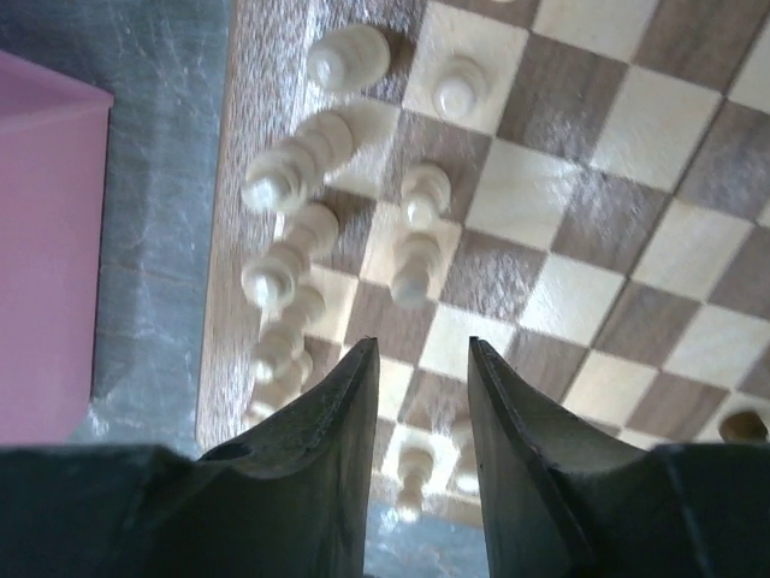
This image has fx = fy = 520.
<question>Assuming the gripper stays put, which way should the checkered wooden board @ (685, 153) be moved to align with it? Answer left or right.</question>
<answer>left</answer>
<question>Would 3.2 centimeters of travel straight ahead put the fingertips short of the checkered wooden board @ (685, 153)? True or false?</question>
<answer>true</answer>
